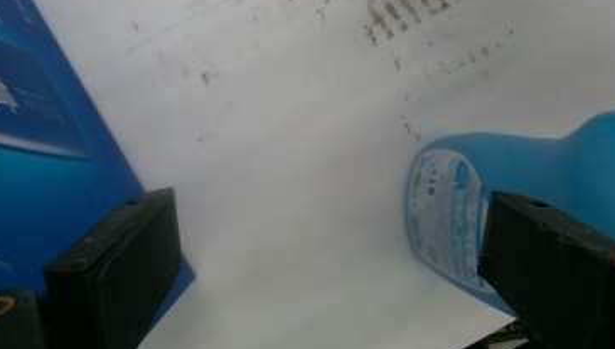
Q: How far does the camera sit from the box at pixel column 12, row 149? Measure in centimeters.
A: 14
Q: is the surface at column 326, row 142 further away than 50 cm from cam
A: No.
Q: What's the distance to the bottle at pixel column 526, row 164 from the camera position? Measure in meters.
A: 0.13
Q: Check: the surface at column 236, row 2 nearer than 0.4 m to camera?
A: Yes.
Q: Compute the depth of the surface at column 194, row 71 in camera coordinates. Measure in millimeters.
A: 249
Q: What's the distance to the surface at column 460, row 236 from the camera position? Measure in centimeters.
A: 19
